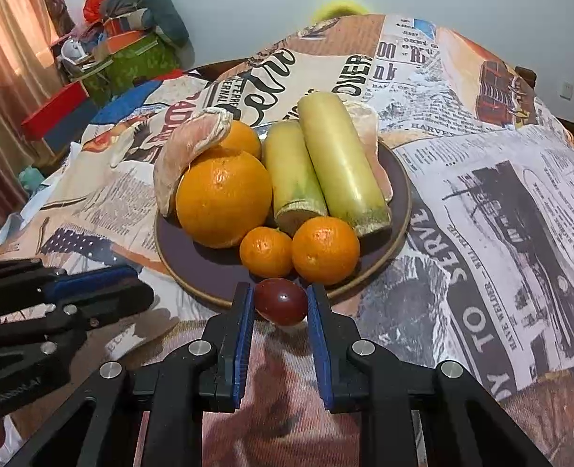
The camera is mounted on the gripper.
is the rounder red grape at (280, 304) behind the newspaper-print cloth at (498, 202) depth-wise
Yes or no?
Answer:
No.
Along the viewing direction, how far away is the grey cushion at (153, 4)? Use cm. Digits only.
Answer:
107.7
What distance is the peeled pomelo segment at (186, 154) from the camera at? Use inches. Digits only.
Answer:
6.9
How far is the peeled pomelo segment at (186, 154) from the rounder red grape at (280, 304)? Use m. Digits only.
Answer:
0.115
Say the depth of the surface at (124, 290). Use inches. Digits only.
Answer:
5.1
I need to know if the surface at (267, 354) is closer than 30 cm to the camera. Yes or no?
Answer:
Yes.
